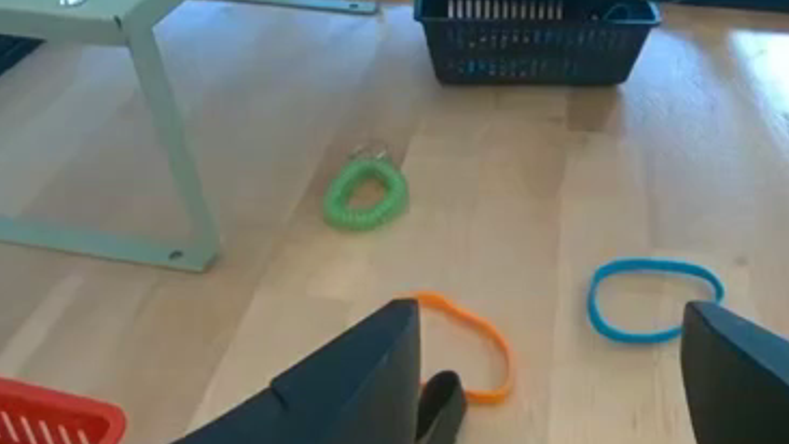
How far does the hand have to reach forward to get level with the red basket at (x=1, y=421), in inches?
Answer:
about 3.5in
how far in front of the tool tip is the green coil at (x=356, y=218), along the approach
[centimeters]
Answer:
about 24.2cm
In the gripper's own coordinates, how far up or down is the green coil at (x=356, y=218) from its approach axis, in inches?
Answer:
2.8in down
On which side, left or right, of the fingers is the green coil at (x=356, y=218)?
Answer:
left
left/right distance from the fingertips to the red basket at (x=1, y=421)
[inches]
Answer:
6.5in left
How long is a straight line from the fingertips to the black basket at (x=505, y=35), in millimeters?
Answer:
about 353mm
